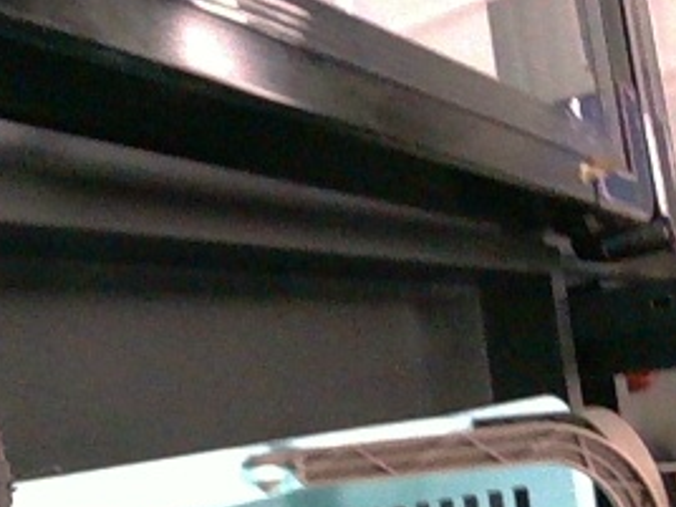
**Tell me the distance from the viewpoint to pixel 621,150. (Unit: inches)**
approximately 31.0 inches

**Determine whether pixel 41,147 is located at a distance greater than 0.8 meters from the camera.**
no

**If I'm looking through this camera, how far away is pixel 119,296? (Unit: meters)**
approximately 0.561 meters

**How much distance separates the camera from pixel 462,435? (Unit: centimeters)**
approximately 31.9 centimeters

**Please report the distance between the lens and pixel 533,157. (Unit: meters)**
approximately 0.651 meters

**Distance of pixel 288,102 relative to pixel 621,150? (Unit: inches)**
approximately 16.3 inches

